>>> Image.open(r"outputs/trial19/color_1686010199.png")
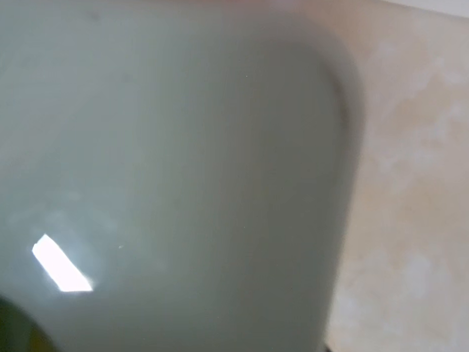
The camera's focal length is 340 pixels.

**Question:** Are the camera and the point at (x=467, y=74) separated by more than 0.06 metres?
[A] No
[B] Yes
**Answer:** [B]

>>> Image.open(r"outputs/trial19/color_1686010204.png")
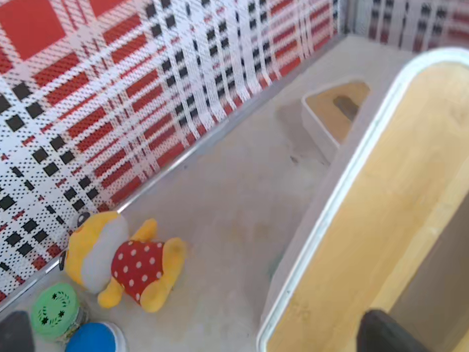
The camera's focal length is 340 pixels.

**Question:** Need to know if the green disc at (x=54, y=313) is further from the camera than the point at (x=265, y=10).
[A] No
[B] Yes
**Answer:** [A]

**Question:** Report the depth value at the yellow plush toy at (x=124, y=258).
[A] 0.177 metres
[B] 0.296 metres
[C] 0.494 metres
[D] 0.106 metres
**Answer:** [C]

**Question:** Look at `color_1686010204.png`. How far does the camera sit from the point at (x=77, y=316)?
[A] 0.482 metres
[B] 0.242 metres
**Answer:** [A]

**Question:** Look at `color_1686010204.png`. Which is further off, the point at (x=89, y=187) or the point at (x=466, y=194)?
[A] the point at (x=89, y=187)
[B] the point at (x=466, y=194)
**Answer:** [A]

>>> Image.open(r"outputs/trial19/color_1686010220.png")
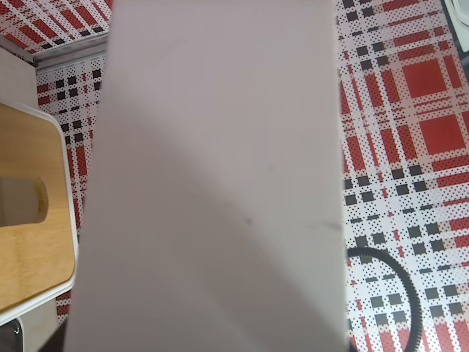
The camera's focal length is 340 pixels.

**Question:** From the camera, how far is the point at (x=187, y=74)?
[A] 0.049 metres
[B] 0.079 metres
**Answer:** [B]

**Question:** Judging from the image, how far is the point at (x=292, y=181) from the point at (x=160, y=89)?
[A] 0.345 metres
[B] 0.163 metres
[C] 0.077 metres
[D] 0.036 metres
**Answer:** [D]

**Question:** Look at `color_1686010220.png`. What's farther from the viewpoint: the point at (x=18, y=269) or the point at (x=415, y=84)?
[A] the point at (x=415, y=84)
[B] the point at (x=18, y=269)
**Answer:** [A]

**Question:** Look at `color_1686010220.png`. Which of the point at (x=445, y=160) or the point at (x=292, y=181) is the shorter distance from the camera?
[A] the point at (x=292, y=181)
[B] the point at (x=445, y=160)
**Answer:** [A]

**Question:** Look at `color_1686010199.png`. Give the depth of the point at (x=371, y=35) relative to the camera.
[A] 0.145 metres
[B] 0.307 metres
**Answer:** [A]

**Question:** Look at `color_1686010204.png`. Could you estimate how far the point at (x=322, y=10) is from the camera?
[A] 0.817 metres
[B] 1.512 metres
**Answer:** [A]

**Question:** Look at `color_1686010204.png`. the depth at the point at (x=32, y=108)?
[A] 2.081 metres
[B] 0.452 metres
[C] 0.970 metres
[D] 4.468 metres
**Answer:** [B]

